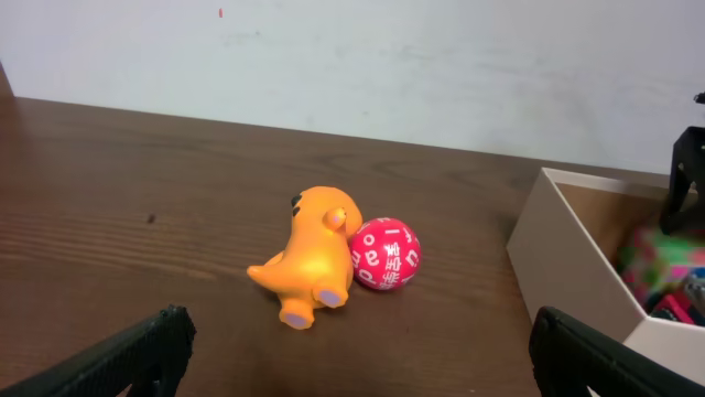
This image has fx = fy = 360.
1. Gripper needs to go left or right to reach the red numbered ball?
right
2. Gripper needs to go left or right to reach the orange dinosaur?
left
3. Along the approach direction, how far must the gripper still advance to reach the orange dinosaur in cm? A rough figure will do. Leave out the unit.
13
